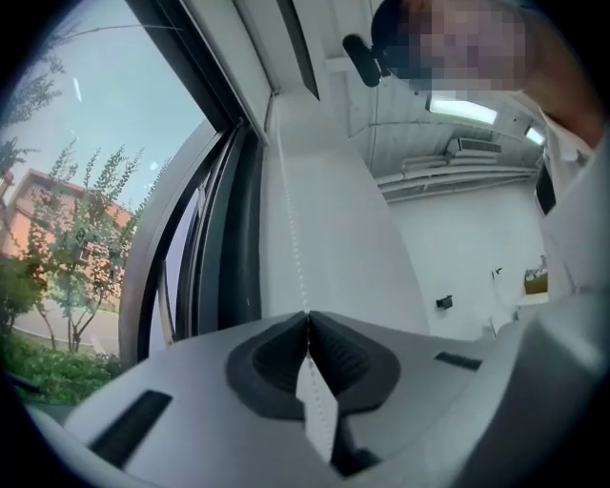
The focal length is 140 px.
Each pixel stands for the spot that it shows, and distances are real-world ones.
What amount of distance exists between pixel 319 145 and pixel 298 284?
32.8cm

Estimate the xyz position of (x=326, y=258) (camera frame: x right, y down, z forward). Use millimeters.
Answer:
(32, 24, 209)

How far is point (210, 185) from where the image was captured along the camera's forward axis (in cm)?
22.6

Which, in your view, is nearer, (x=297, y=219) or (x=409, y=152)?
(x=297, y=219)

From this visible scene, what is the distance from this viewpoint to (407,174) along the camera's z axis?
4.684ft

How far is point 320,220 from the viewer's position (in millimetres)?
235

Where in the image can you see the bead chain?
(293, 239)

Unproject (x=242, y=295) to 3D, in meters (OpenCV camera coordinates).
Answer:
(-0.084, 0.072, 0.178)

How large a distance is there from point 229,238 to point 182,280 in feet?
0.38

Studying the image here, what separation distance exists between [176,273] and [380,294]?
0.34 meters

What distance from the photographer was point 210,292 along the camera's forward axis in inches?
6.17

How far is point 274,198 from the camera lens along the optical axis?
28.2 centimetres

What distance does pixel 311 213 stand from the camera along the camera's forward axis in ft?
0.80

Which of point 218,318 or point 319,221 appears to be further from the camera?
point 319,221

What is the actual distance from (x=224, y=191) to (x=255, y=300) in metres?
0.19

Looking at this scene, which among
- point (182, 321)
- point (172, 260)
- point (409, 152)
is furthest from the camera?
point (409, 152)

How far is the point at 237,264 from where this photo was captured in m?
0.20

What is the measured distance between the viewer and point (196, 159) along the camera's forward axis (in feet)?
0.94
